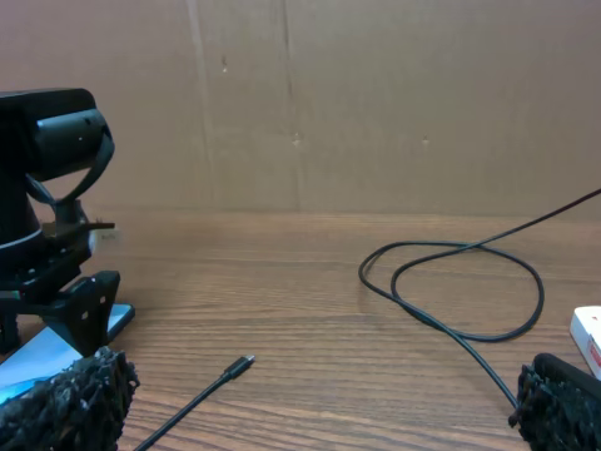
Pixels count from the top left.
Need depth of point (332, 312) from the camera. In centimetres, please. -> 41
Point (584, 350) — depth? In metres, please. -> 0.31
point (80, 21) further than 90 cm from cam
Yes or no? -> no
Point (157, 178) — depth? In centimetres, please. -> 70
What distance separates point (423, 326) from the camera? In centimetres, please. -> 38
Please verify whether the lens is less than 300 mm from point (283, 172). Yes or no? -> no
